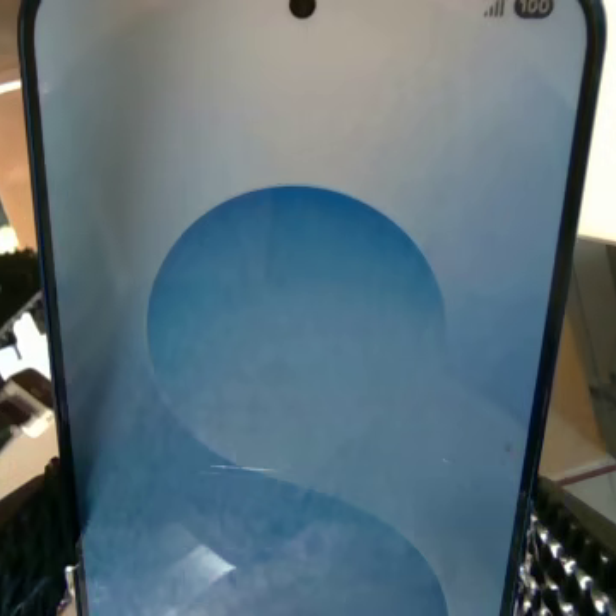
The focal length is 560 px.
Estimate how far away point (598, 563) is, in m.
0.069
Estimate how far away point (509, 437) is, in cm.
8.4
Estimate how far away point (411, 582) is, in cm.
9.2
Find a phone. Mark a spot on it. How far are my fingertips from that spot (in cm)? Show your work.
Where the fingertips would meet: pixel (289, 505), depth ≈ 9.5 cm
Phone: pixel (312, 156), depth ≈ 7.4 cm
Ahead = object depth − fingertip depth = 7.4 − 9.5 = -2.1 cm
Right of the fingertips ≈ 0.3 cm
Down from the fingertips ≈ -5.4 cm
Straight-line distance = √(ahead² + right² + down²) = √((-2.1)² + 0.3² + (-5.4)²) = 5.8 cm
